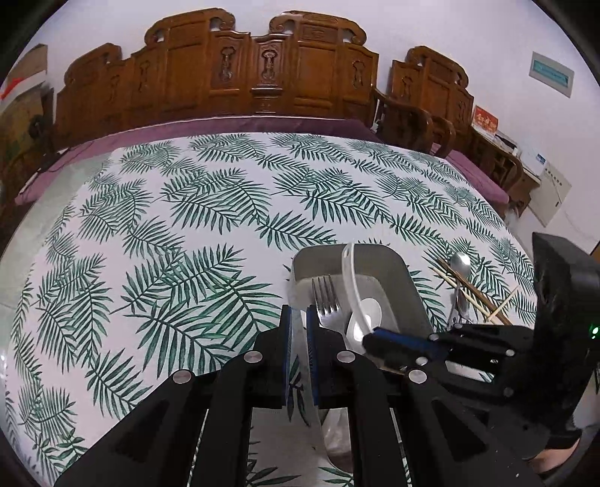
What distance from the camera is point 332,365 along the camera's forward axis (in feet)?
0.257

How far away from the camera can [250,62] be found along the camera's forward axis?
86.0 cm

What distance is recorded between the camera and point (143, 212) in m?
0.314

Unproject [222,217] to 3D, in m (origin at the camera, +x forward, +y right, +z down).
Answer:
(0.325, -0.113, -0.055)

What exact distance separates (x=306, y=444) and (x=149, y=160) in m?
0.602

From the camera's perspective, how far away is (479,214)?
45.6 centimetres

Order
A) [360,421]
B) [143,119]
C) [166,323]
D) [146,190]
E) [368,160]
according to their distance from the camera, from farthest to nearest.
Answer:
[143,119] → [368,160] → [146,190] → [166,323] → [360,421]

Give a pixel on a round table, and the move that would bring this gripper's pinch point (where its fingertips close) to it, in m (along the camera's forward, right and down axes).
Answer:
(157, 210), offset (0.188, -0.230, -0.107)

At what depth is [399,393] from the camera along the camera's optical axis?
0.064 meters

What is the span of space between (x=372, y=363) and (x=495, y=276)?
418mm

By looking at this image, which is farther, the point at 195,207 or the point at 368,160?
the point at 368,160

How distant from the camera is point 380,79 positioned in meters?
1.014

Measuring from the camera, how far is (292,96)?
1002 millimetres

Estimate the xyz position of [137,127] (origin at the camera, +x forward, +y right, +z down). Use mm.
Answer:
(920, -923, -723)

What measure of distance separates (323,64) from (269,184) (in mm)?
1041

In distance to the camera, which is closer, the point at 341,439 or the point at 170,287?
the point at 341,439

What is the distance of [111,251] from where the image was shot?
255 mm

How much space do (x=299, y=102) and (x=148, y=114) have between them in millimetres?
850
